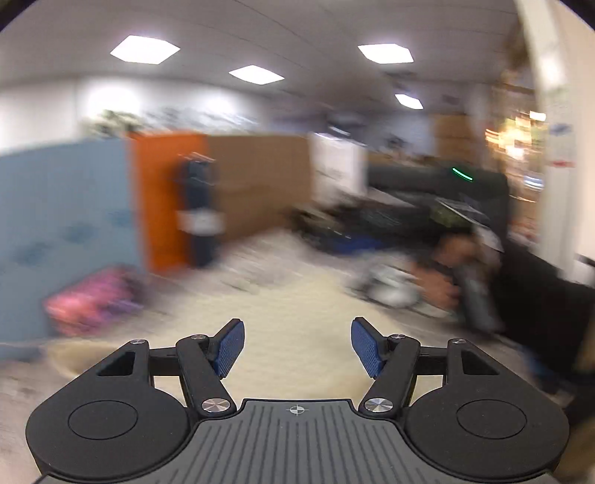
From this vantage point, how far off is point column 463, row 240?
approx. 230 millimetres
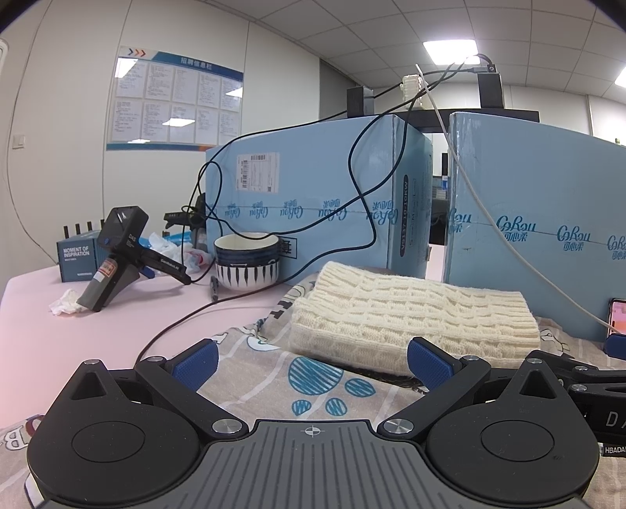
From this vantage point, how far off is point column 365, row 358?
approx. 234 millimetres
